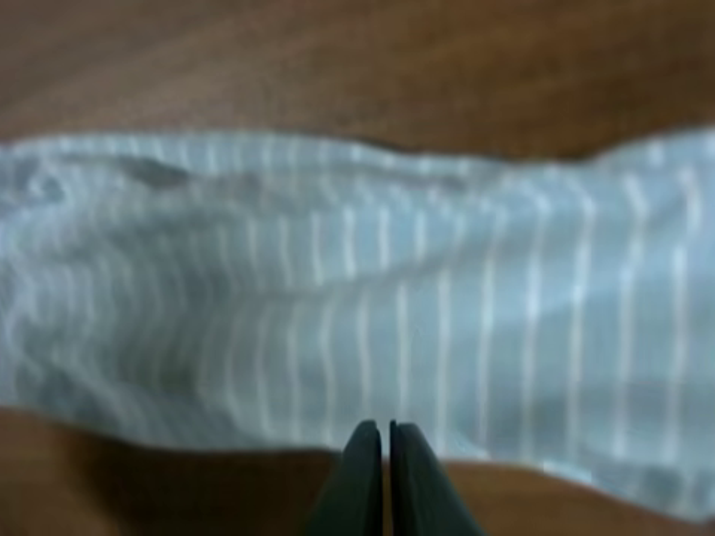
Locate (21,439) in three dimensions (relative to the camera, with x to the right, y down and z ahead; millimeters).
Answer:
(-147, 76, 224)

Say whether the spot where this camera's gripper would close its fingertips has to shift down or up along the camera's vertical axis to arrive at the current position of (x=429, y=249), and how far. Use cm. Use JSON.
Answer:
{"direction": "up", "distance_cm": 4.0}

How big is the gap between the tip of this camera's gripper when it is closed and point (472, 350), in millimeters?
48

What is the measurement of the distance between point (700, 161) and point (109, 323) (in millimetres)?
197

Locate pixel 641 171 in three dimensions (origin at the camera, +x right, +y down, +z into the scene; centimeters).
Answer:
(6.8, -2.3, 11.1)

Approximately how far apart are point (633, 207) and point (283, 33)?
107 millimetres

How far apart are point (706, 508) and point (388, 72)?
0.143 metres

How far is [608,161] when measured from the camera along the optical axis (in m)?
0.113

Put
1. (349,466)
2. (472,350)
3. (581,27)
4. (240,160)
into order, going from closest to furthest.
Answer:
(349,466)
(581,27)
(472,350)
(240,160)

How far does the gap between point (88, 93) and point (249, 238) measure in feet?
0.264

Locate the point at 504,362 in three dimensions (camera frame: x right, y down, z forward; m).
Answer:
(0.041, 0.026, 0.131)

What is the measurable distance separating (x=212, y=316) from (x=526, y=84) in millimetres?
123

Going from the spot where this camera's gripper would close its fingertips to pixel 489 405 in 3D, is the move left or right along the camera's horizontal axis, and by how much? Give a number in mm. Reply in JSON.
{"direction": "right", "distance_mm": 30}

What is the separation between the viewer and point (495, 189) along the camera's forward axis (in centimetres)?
12.5

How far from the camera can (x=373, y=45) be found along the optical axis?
0.132 meters

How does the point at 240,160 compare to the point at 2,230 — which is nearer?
the point at 240,160

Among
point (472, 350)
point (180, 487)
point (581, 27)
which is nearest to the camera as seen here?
point (581, 27)

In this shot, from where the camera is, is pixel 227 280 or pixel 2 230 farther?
pixel 2 230

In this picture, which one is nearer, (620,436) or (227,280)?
(620,436)

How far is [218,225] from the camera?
160 mm

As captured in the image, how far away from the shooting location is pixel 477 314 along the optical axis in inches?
5.17

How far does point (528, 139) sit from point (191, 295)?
121 mm

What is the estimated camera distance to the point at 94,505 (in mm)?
213

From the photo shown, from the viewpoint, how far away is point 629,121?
110 millimetres

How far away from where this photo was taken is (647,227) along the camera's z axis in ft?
0.368

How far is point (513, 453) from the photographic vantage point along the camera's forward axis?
0.442 ft

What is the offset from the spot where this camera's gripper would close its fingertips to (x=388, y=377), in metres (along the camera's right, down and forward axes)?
(0.002, -0.002, 0.051)
